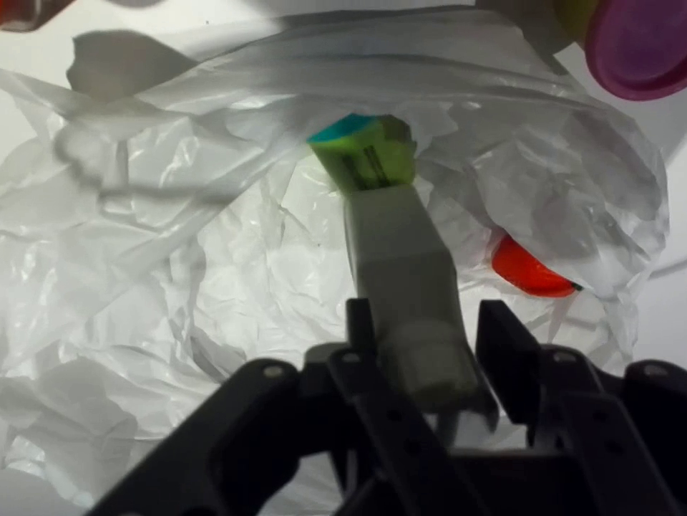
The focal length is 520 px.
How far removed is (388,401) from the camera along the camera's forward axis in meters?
0.102

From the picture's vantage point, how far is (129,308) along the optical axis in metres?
0.279

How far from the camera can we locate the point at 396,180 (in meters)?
0.231

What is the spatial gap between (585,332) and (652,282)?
87 mm

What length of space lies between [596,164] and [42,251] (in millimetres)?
218

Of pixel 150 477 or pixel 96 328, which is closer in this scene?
pixel 150 477

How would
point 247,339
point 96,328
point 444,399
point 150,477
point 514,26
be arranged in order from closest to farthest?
1. point 150,477
2. point 444,399
3. point 514,26
4. point 96,328
5. point 247,339

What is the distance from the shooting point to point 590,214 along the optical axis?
0.223 m

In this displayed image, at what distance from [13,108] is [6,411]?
14.2cm

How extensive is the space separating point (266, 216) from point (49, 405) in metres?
0.146

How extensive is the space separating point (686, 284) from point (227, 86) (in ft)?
1.062

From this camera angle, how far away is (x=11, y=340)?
0.221 m

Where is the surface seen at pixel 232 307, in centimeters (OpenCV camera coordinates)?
(-6.8, 3.1, 32.2)

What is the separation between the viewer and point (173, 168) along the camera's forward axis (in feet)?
0.598

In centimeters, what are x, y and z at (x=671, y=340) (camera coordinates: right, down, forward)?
(23.8, 6.0, 38.7)

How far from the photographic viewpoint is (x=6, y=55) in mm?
229

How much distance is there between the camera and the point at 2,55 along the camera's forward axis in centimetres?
22.9

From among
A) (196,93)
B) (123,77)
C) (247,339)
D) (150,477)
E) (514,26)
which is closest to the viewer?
(150,477)

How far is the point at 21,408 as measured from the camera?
251 millimetres

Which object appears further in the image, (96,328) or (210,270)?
(210,270)

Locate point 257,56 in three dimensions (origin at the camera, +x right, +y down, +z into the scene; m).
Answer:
(-0.033, -0.077, 0.201)

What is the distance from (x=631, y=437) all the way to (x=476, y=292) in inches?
8.34

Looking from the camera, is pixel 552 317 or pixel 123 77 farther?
pixel 552 317
